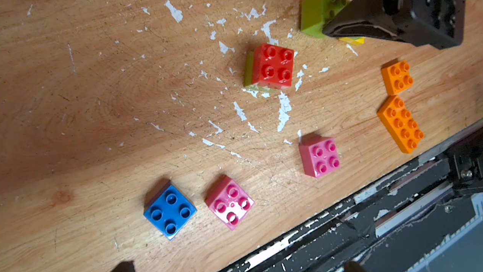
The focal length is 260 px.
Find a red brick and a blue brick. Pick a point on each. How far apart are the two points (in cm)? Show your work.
Red brick: at (275, 66), depth: about 22.4 cm
Blue brick: at (169, 210), depth: about 21.4 cm
Gap in the image plane: about 14.6 cm
Depth gap = 22.4 - 21.4 = 1.0 cm
Total distance = sqrt(gap in the image plane^2 + depth gap^2) = sqrt(14.6^2 + 1.0^2) = 14.6 cm
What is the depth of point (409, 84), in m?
0.309
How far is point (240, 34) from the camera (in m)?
0.255
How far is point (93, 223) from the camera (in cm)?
21.2
